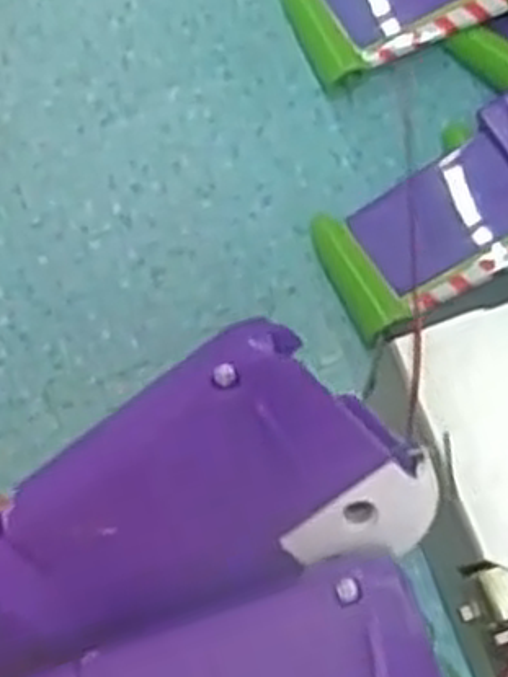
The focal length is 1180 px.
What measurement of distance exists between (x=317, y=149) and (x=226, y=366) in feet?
0.492

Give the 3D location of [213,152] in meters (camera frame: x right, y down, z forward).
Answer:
(-0.011, -0.051, 0.323)

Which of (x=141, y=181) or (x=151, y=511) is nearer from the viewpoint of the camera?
(x=151, y=511)

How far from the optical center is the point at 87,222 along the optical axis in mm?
320

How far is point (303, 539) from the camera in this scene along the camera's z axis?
0.660 feet

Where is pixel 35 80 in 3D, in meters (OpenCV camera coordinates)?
(-0.061, -0.072, 0.330)

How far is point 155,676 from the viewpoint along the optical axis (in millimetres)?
200

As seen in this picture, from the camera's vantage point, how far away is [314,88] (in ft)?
1.071

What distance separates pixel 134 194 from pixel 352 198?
2.33 inches

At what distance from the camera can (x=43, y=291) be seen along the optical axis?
1.037 feet

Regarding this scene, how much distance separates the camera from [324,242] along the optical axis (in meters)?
0.313

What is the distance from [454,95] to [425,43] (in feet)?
0.055

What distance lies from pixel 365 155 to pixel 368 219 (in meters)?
0.022

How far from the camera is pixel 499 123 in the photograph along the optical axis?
30.6 centimetres

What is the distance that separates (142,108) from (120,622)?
16.6 cm

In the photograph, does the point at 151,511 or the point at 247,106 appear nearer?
the point at 151,511

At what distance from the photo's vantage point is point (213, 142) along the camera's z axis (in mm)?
323

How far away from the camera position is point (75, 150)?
0.325 metres

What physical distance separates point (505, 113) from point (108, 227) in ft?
0.361

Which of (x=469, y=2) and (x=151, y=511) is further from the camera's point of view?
(x=469, y=2)

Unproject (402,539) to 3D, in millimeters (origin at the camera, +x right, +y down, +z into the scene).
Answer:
(26, 34, 204)
